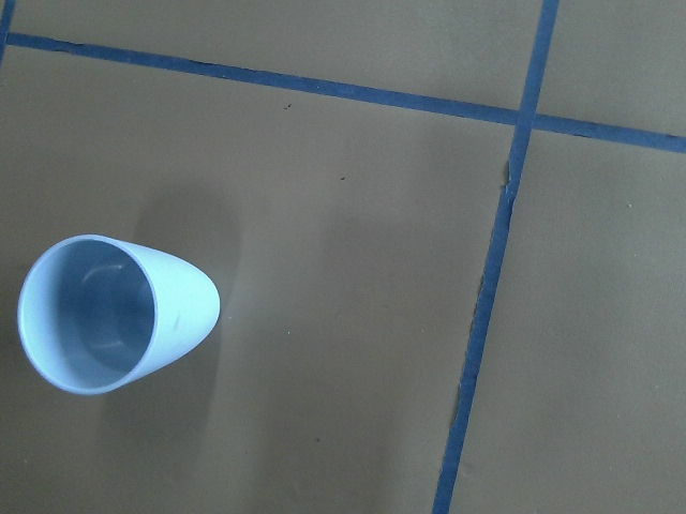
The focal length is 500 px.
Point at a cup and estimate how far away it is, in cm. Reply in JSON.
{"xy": [113, 310], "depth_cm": 31.7}
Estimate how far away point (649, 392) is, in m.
0.30
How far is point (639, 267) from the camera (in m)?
0.30
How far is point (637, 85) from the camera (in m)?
0.31
